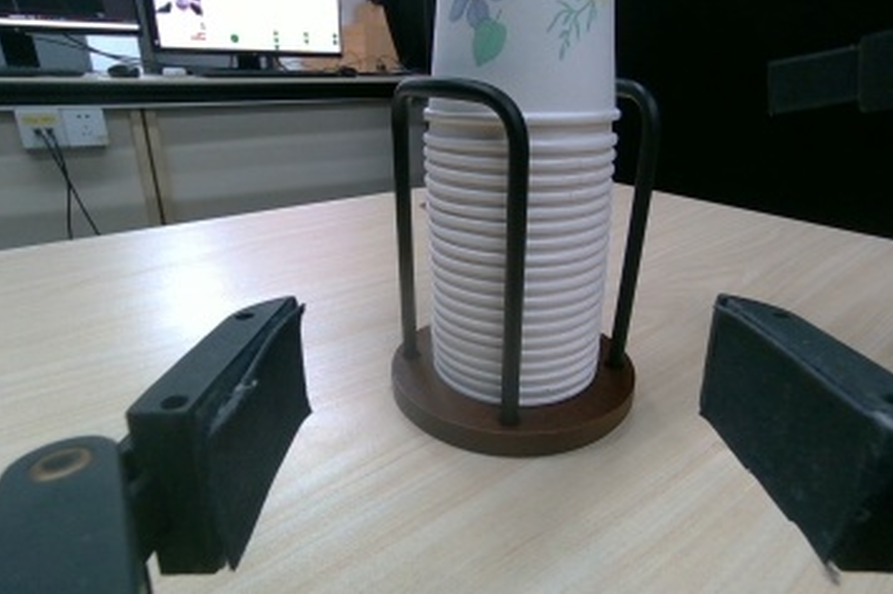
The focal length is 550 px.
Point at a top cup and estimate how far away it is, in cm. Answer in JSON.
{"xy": [523, 41], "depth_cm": 16.7}
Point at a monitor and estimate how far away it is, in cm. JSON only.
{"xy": [249, 26], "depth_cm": 165.1}
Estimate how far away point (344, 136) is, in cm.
168.4
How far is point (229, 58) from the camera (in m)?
1.70
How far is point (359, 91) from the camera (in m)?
1.61
